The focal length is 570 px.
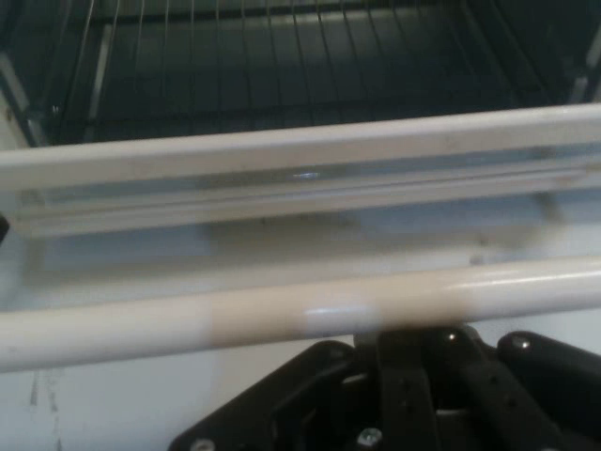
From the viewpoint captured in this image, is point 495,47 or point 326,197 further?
point 495,47

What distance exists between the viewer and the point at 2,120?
13.97 inches

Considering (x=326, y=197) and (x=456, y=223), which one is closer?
(x=326, y=197)

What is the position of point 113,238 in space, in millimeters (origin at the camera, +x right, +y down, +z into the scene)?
(-143, 10, 435)

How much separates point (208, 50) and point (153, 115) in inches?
3.88

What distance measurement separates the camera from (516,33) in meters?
0.501

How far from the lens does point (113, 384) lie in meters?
0.365

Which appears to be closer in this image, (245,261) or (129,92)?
(245,261)

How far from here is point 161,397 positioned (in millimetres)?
359

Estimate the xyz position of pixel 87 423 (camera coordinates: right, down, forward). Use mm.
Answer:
(-130, 121, 350)

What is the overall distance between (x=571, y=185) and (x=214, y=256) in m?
0.257

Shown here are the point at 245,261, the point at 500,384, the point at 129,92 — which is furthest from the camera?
the point at 129,92

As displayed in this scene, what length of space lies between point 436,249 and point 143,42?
1.087 feet

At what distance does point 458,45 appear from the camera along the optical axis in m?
0.535

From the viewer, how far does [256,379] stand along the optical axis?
1.200 ft

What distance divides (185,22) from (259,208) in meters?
0.275

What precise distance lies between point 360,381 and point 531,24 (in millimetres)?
437

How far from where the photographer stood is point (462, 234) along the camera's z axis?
43.3 centimetres

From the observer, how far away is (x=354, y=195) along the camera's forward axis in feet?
1.224

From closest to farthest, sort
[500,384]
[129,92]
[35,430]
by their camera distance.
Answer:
[500,384] < [35,430] < [129,92]

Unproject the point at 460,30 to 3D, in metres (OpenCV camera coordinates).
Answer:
(0.153, -0.187, 0.550)

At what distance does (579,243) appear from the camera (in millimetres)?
427

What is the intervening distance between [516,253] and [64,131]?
364mm
